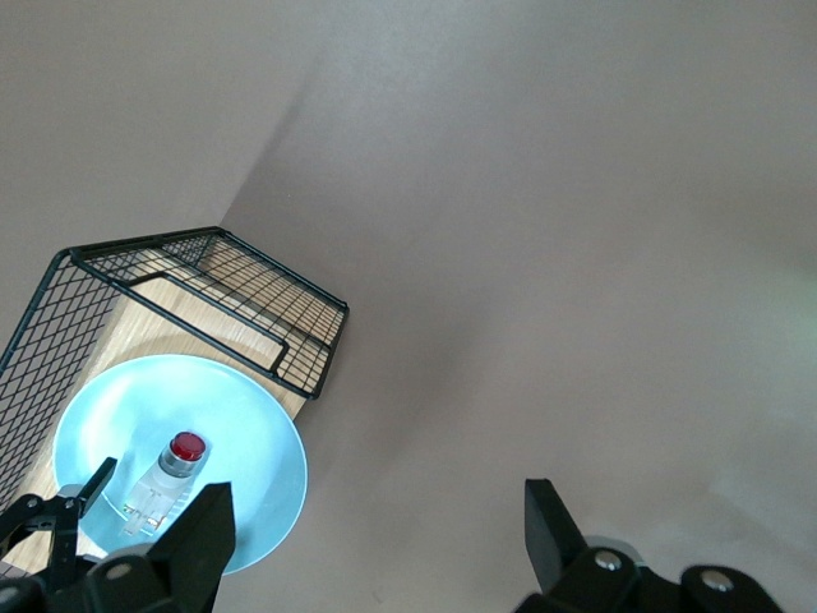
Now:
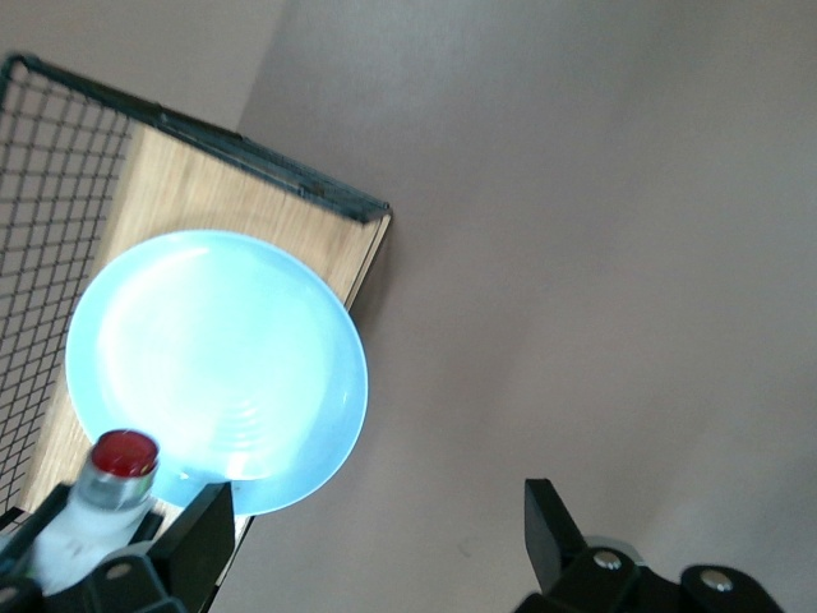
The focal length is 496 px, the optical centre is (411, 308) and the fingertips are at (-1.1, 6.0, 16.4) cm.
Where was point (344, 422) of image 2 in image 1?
[286, 505]
